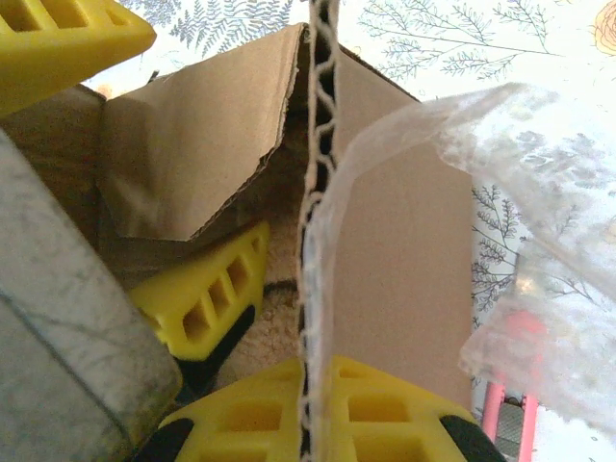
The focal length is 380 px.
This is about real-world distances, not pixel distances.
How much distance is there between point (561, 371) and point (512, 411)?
1.60 inches

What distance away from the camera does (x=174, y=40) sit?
0.41 m

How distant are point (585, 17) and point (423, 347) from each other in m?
0.24

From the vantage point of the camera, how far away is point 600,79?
23.4 centimetres

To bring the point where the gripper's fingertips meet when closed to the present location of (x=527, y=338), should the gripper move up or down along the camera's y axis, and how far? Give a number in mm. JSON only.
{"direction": "down", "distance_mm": 34}

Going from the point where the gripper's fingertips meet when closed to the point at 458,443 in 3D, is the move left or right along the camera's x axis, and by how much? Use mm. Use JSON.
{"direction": "right", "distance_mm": 21}

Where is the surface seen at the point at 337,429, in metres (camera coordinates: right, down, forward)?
(0.004, 0.032, 0.060)

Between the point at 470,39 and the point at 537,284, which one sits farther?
the point at 470,39

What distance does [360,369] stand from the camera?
81 mm

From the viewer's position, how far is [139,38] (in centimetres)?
11.9

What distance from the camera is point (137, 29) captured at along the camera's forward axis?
11.7 centimetres

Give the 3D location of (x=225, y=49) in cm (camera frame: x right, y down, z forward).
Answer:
(-8.5, -18.1, 37.3)

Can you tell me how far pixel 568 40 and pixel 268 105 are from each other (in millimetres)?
242

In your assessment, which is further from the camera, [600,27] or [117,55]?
[600,27]

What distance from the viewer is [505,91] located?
0.839ft

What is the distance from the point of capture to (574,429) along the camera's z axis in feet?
0.75

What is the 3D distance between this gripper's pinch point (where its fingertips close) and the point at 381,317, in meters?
0.05

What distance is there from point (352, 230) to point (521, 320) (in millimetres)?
179

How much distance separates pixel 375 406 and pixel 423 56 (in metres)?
0.28

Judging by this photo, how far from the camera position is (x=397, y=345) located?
0.467 ft

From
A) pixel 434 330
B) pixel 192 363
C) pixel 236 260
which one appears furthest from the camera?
pixel 434 330

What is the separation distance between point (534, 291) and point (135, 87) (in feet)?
1.46

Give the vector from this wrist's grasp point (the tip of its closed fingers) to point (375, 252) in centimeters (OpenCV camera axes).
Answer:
(2.2, -2.8, 4.2)

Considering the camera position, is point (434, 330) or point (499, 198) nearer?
point (434, 330)

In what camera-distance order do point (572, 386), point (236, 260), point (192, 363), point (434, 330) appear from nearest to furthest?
point (192, 363)
point (236, 260)
point (434, 330)
point (572, 386)

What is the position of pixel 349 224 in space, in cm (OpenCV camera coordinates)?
(1.3, -0.2, 12.6)

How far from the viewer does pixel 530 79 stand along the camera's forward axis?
251mm
